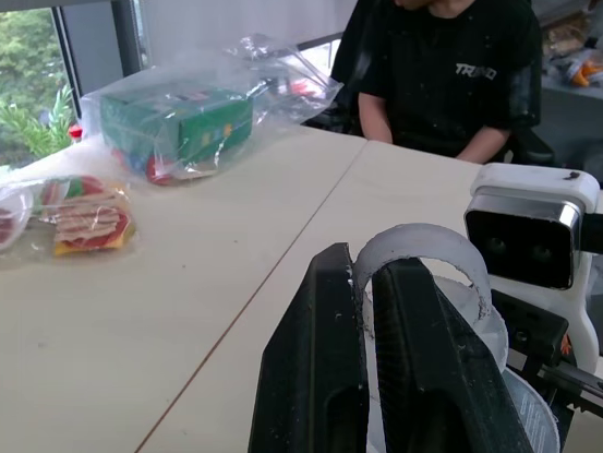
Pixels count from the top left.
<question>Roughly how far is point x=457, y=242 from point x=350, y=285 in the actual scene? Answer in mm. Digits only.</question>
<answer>29</answer>
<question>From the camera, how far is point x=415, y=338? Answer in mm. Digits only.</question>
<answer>64</answer>
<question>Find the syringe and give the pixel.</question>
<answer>not in the image</answer>
